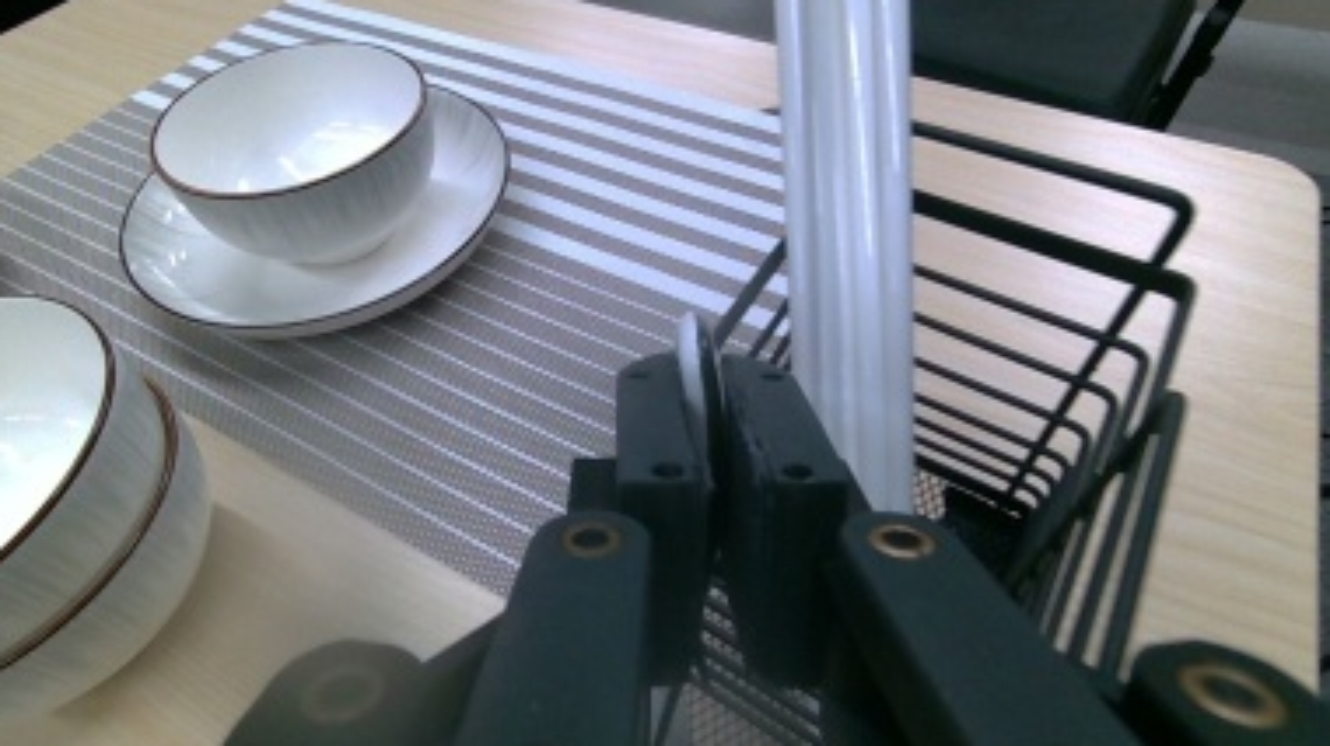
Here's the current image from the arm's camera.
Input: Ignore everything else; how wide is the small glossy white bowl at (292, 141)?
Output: 4.5 inches
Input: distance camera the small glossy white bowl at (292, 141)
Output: 14.0 inches
